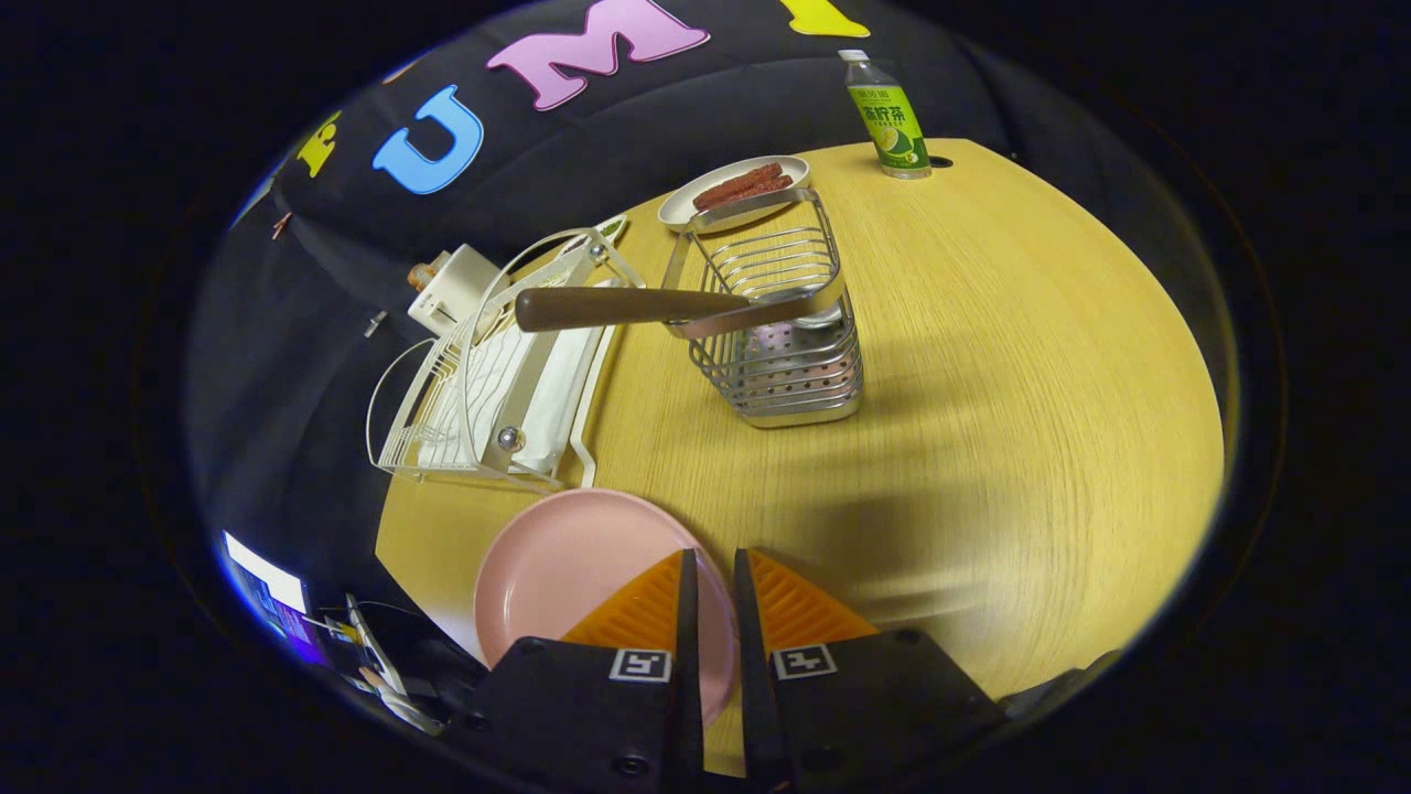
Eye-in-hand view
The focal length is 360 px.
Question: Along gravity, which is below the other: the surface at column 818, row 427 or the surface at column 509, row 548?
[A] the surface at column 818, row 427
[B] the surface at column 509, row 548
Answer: [A]

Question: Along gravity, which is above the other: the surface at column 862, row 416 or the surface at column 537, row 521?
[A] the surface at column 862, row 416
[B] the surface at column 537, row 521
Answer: [B]

